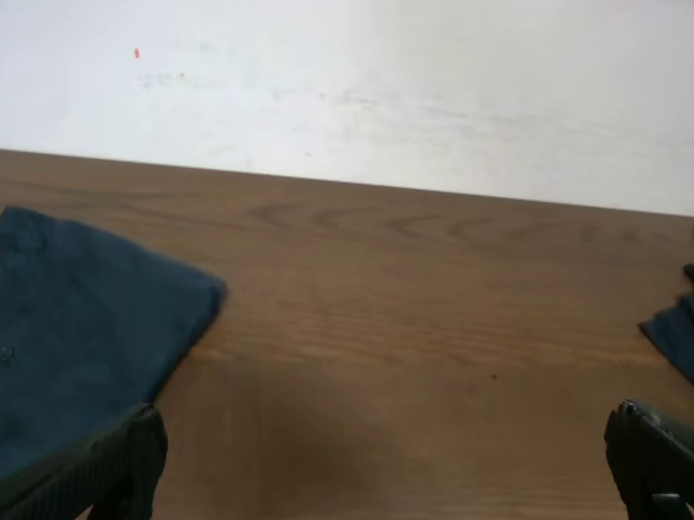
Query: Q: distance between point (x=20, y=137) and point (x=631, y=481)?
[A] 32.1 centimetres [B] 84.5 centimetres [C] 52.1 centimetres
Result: [B]
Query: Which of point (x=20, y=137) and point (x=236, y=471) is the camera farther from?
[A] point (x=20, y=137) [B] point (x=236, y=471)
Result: [A]
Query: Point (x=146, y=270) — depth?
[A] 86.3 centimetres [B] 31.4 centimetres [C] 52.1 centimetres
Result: [C]
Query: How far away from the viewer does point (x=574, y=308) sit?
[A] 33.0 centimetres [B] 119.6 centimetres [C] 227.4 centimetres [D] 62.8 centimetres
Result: [D]
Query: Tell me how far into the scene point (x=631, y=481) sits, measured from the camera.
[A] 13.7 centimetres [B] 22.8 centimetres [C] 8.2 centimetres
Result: [C]
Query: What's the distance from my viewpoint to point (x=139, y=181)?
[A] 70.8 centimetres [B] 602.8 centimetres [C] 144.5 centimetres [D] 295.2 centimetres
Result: [A]
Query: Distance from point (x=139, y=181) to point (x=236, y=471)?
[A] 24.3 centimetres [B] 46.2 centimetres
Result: [B]
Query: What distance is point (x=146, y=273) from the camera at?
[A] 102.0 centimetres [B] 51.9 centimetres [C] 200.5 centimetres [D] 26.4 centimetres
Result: [B]
